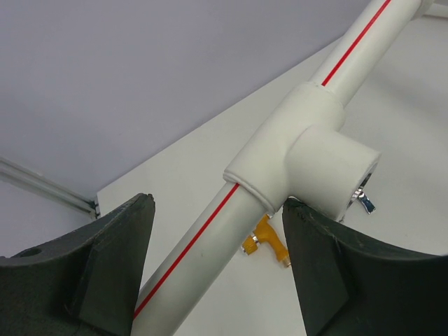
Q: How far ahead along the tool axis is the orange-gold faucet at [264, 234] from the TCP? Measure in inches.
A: Looks like 5.5 in.
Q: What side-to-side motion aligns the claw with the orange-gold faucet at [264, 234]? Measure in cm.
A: Around 7.5 cm right.
